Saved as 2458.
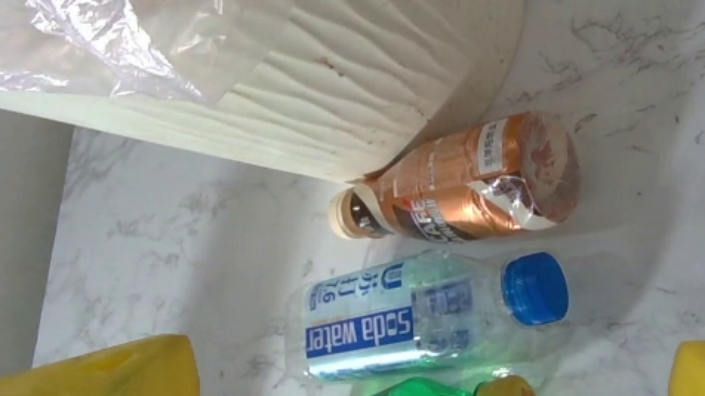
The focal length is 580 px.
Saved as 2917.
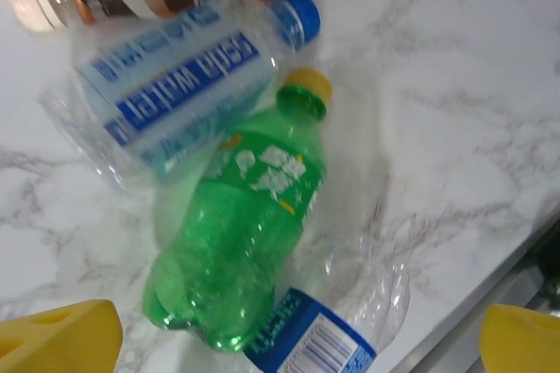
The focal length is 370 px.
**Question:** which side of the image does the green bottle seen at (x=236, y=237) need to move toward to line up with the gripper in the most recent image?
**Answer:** Right.

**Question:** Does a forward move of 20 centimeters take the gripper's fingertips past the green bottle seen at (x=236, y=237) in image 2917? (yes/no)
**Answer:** Yes.

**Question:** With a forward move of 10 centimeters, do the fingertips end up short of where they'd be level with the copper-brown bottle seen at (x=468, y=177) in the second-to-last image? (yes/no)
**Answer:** Yes.

